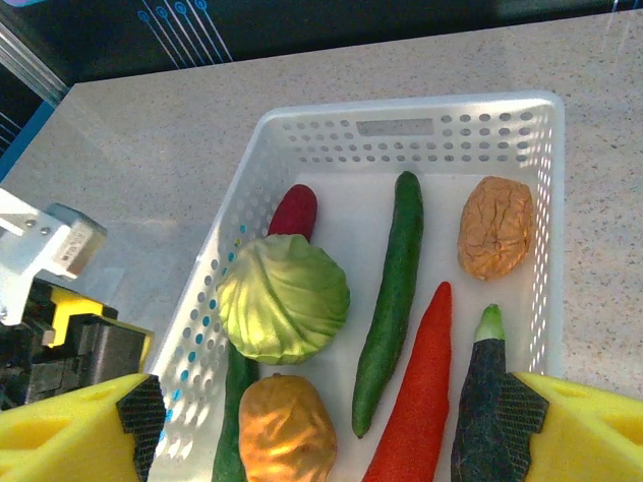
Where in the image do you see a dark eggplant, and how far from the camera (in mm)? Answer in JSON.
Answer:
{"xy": [486, 405], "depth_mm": 250}

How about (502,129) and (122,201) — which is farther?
(122,201)

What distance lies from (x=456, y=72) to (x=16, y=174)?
2.305ft

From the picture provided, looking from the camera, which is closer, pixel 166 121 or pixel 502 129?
pixel 502 129

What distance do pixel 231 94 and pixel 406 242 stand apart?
382 mm

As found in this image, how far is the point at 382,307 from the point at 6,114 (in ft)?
2.699

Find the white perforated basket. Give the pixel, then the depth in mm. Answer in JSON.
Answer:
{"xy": [404, 110], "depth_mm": 331}

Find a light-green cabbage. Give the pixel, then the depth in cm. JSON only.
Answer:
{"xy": [284, 297], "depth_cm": 27.4}

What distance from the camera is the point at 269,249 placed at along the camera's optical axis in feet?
0.942

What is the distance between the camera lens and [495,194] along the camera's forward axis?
0.989ft

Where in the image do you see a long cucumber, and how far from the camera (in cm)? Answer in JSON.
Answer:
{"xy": [392, 297], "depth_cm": 30.4}

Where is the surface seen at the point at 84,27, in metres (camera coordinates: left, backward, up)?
(0.389, -0.656, 0.351)

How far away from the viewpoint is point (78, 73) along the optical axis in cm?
76.2

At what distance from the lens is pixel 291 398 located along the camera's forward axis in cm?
26.8

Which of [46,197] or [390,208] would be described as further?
[46,197]

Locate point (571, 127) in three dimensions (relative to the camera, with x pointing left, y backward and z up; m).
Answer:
(-0.229, -0.361, 0.104)

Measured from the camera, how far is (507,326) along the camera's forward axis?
291 millimetres

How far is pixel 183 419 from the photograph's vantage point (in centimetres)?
30.7

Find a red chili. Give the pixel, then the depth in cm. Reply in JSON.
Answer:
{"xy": [419, 405], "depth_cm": 26.3}

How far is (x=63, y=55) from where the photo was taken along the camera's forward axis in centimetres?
72.8

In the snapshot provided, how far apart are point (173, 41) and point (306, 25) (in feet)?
0.758

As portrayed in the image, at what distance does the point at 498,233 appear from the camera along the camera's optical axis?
0.940 ft
